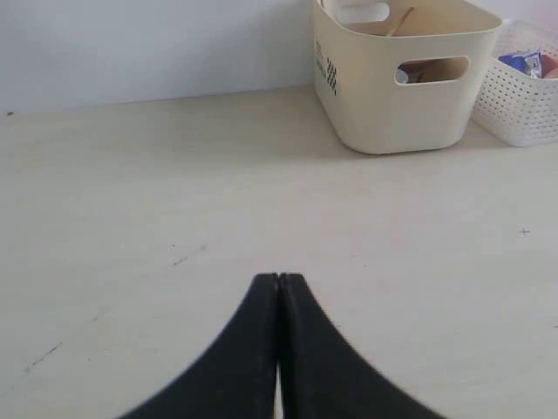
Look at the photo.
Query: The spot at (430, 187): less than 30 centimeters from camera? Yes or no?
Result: No.
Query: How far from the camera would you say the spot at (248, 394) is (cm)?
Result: Approximately 6.4 centimeters.
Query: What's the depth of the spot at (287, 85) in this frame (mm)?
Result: Approximately 691 millimeters.
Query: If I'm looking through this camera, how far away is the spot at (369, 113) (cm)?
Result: Approximately 48.2 centimeters.
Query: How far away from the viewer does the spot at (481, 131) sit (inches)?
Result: Approximately 21.9 inches.
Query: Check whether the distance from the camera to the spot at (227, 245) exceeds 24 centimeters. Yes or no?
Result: Yes.
